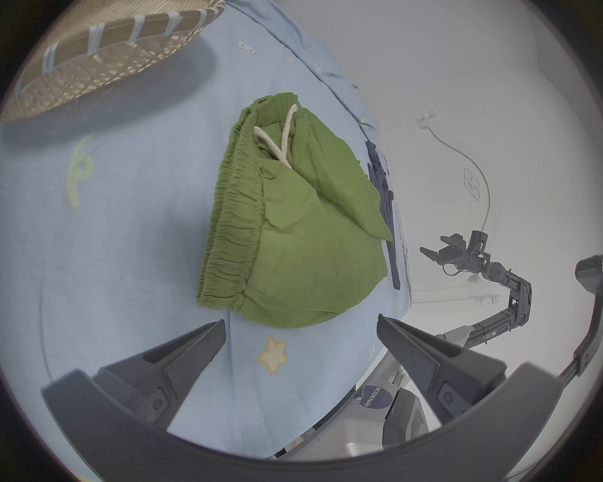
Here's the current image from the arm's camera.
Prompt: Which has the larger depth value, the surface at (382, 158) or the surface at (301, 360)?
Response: The surface at (382, 158).

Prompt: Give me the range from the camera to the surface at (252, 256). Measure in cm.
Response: 10.9 cm.

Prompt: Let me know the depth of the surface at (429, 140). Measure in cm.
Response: 89.1 cm.

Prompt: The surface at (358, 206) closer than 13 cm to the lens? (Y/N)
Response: N.

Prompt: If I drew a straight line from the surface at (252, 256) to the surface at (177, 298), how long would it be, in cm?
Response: 6.1 cm.

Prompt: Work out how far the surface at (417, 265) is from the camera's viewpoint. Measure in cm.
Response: 86.4 cm.

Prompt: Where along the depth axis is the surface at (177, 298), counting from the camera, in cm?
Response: 9.1 cm.

